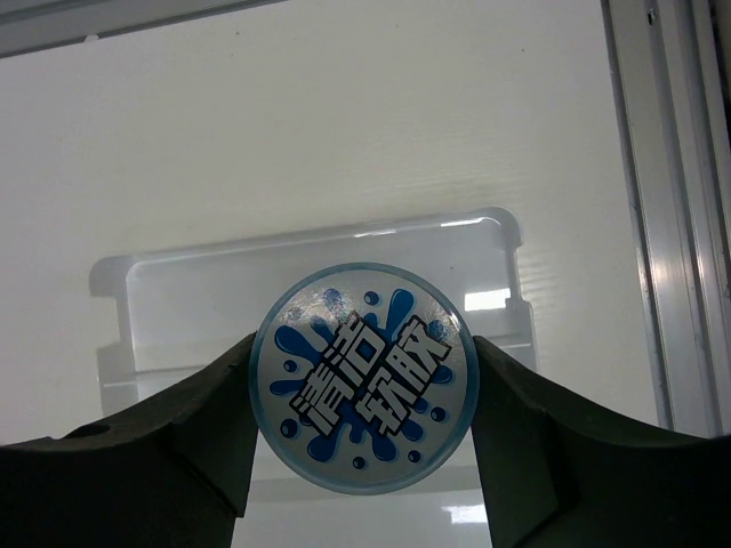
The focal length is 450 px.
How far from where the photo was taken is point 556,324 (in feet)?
0.914

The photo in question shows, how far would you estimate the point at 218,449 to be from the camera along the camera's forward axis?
0.096 m

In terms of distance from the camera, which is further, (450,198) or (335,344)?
(450,198)

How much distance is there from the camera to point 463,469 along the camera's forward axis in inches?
11.13

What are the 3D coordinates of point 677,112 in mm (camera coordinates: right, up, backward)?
(193, 106, -282)

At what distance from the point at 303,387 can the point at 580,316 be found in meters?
0.214

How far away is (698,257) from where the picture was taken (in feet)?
0.912

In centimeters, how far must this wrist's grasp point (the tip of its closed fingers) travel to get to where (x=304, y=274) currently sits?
15.4

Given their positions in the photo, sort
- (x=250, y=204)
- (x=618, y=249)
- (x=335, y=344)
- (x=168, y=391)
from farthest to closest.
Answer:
(x=250, y=204) → (x=618, y=249) → (x=335, y=344) → (x=168, y=391)

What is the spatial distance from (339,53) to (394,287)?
22.9cm

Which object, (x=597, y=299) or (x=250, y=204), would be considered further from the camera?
(x=250, y=204)

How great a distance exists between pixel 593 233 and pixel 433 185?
10.3 centimetres

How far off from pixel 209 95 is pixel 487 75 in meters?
0.184

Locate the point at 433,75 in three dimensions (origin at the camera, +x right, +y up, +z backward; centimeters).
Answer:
(3.8, 13.0, -28.6)

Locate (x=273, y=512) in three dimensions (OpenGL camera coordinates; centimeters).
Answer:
(-6.6, -15.4, -29.6)

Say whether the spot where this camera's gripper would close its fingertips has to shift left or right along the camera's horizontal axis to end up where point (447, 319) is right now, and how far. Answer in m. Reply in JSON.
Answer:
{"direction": "right", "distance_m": 0.023}

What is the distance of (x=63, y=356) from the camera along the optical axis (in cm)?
31.4

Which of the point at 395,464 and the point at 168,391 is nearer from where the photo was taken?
the point at 168,391

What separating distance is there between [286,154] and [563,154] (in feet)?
0.581

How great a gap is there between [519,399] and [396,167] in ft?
0.721

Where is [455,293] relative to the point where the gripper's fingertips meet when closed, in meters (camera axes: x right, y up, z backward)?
(0.054, 0.012, -0.136)

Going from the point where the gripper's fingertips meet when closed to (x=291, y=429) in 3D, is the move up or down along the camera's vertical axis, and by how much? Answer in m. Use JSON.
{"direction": "down", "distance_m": 0.019}

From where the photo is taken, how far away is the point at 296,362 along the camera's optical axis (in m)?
0.122

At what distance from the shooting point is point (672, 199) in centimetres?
28.0

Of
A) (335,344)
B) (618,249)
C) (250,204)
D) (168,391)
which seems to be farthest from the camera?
(250,204)

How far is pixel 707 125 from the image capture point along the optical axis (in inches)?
11.19

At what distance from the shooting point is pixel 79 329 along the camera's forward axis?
0.312 meters
